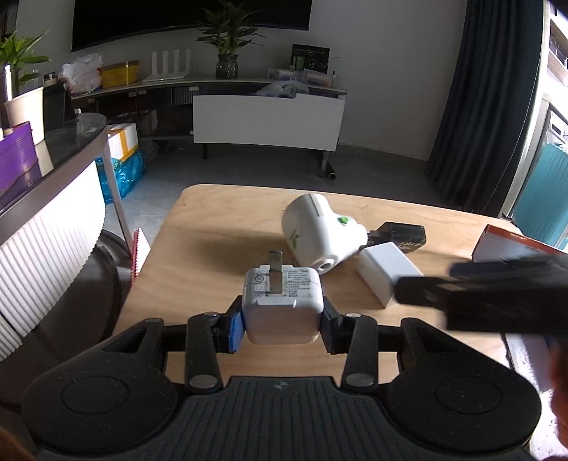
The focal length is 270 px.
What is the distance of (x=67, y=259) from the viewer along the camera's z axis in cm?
29.0

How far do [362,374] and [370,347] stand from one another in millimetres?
15

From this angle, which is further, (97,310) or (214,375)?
(97,310)

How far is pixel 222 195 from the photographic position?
29.1 centimetres

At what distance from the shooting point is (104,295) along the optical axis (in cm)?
54.2

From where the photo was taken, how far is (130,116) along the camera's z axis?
98.6 centimetres

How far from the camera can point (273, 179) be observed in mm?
1154

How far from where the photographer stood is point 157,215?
866 millimetres

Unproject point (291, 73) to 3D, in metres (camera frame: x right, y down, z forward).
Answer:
(0.041, -0.702, 0.931)

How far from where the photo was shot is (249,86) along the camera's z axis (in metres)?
0.905

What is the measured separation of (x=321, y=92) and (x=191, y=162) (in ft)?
2.258

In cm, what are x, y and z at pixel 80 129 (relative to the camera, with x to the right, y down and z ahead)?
(-32.8, -18.8, 31.1)

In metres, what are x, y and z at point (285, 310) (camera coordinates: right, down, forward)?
(0.002, 0.028, 0.114)

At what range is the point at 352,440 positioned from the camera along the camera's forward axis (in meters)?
0.041

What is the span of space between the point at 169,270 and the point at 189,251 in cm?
2.7

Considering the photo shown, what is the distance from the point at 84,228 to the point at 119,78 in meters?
0.998

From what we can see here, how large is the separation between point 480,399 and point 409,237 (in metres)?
0.195

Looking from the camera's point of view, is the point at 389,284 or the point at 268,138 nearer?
the point at 389,284

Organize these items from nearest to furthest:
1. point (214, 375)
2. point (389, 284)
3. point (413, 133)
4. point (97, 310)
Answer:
point (214, 375) → point (389, 284) → point (97, 310) → point (413, 133)

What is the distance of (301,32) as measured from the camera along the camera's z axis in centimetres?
96.3

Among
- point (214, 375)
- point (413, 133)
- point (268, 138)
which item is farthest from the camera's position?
point (413, 133)

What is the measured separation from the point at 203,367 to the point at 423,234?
0.224 metres
